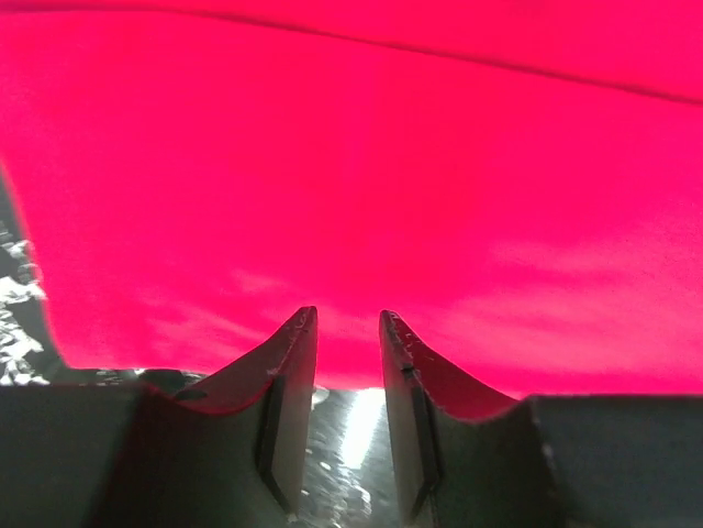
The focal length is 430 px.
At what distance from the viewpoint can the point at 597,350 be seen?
18.0cm

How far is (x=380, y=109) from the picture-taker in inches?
5.56

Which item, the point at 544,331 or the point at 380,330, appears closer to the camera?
the point at 380,330

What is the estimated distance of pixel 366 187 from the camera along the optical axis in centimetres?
15.6

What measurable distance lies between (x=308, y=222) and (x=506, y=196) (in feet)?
0.24

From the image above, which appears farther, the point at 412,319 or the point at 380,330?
the point at 412,319

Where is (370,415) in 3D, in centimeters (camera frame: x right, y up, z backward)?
(0.9, -7.1, -20.7)

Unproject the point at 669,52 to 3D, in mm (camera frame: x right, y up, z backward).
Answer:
(92, 63, -123)

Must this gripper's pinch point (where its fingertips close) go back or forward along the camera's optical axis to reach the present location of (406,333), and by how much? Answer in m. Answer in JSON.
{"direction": "back", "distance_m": 0.028}

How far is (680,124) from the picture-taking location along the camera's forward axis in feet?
0.45

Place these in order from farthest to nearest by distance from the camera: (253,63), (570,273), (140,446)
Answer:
(570,273) > (253,63) > (140,446)

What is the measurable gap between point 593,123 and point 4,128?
20.3 cm

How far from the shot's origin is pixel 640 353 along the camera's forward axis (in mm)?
178

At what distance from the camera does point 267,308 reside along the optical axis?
18.2 centimetres

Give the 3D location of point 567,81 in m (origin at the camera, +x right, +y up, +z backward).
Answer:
(0.068, 0.059, -0.134)

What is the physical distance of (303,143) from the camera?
5.92 inches

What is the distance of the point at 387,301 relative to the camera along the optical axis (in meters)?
0.18

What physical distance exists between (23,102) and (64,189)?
0.03 m

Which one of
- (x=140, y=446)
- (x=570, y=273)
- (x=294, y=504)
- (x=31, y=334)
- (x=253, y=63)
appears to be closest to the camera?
(x=140, y=446)

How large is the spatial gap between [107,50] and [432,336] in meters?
0.16

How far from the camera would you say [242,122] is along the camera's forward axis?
148 millimetres

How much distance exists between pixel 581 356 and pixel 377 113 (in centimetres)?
13.2

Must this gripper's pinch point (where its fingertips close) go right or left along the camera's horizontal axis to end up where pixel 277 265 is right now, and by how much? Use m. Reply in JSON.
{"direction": "left", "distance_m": 0.029}

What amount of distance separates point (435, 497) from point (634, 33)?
0.14 meters

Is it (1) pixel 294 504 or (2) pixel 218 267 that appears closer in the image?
(1) pixel 294 504

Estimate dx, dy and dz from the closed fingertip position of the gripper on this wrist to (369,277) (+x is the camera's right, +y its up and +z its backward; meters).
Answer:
(0.009, 0.015, -0.024)

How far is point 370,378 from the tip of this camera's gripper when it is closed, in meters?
0.06
